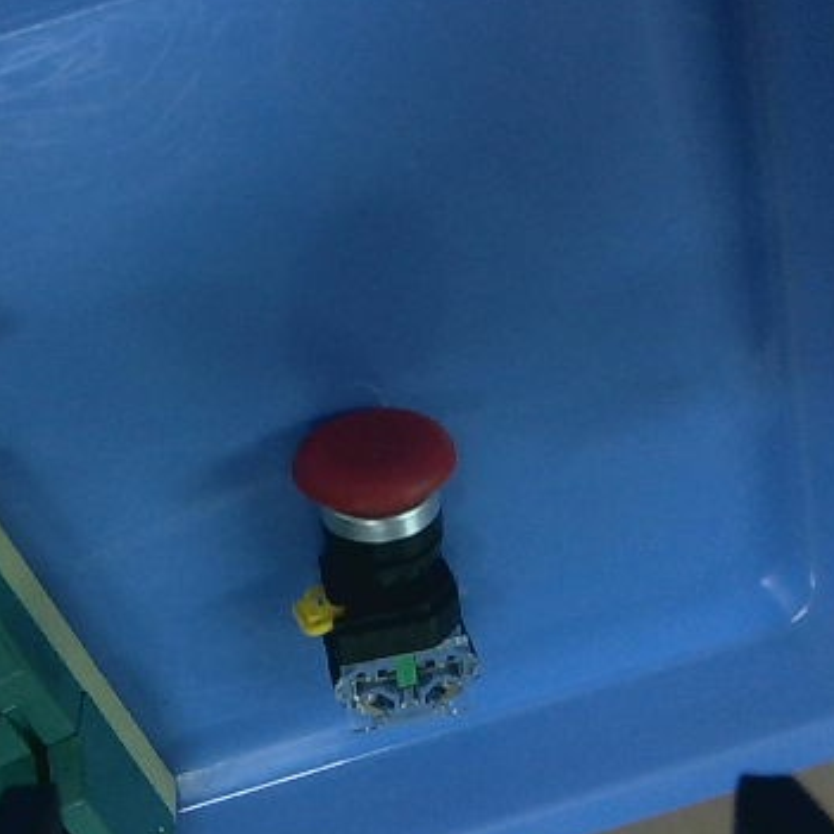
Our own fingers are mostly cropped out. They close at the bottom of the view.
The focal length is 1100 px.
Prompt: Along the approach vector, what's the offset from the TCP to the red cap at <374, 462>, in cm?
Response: 8.0 centimeters

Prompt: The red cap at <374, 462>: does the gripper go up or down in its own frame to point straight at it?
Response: up

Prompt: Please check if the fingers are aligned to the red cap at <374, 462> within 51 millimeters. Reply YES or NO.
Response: YES

